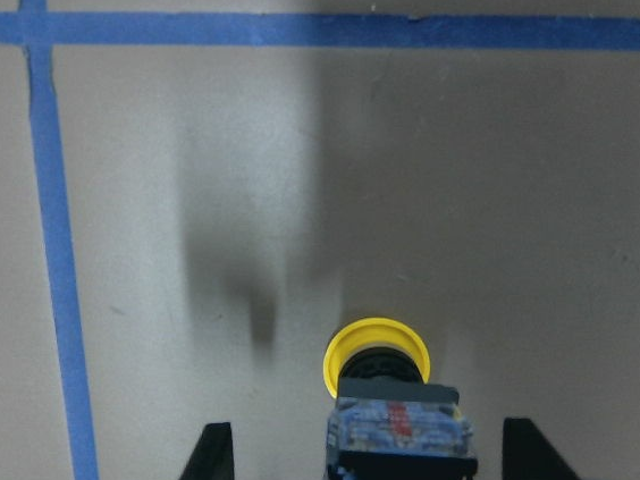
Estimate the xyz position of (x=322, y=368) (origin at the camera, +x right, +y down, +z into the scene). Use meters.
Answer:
(0.001, 0.049, 0.199)

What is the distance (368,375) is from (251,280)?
54 mm

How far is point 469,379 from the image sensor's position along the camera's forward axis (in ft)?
0.653

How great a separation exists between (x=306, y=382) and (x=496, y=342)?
0.239 ft

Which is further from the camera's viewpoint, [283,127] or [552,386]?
[552,386]

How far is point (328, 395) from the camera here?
0.660 feet

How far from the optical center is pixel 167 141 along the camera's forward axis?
0.590ft

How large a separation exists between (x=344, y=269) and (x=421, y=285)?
2.9cm

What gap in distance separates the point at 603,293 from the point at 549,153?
0.184 feet

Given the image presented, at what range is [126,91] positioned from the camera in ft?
0.578

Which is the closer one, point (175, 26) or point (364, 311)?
point (175, 26)

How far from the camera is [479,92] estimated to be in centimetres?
17.5

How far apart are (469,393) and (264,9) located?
6.11 inches

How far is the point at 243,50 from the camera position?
0.173 m

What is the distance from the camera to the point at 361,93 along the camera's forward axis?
0.176 meters

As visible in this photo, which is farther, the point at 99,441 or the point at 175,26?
the point at 99,441

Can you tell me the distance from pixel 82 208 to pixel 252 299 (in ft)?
0.221

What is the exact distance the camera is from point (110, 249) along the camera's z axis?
0.189 meters

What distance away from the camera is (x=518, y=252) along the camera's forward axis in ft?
0.615

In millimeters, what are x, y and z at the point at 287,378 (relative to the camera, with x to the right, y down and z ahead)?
(-12, 53, 200)

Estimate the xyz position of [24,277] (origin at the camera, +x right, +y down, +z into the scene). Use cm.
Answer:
(-10.7, 1.4, 19.1)
